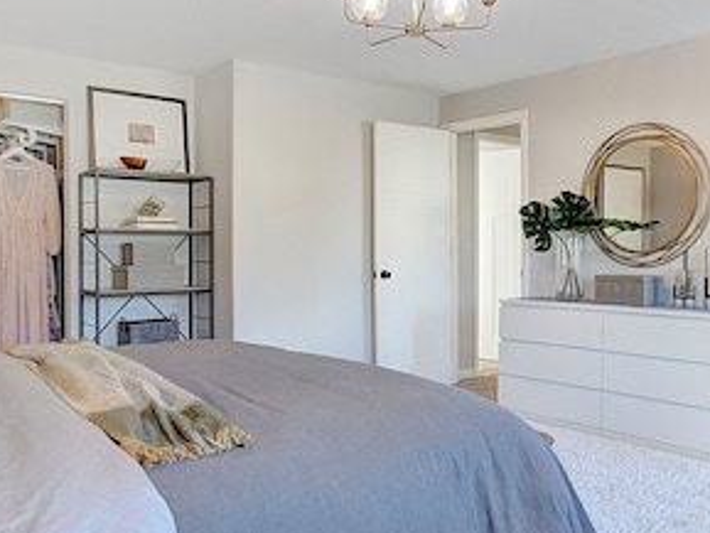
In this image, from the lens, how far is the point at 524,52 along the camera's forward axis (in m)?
4.28

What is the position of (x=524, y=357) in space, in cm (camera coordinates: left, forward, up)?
(-108, 433, -57)

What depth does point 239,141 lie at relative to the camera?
462 cm

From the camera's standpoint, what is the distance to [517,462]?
71.8 inches

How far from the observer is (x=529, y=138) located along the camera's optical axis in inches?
192

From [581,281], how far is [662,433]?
1318mm

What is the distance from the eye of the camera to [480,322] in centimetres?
666

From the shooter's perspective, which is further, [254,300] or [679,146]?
[254,300]

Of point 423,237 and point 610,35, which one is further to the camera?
point 423,237

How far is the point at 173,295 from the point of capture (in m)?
4.97

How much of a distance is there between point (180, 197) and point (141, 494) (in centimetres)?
392

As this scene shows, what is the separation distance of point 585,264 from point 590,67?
129cm

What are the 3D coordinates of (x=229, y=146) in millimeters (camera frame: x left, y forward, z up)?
(783, 4637, 774)

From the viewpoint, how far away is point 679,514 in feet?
9.01

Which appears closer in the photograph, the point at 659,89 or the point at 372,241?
the point at 659,89

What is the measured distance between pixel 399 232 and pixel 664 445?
244 cm

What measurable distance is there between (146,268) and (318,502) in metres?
3.35

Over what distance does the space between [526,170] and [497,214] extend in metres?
1.94

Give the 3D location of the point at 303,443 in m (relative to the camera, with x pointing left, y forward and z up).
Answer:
(0.11, 1.60, -0.40)

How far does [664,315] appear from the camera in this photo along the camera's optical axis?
357 cm

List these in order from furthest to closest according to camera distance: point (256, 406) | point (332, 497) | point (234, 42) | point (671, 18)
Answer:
1. point (234, 42)
2. point (671, 18)
3. point (256, 406)
4. point (332, 497)

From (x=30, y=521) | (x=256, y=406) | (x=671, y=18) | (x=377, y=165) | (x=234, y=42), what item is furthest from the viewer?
(x=377, y=165)

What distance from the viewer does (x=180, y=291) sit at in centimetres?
459
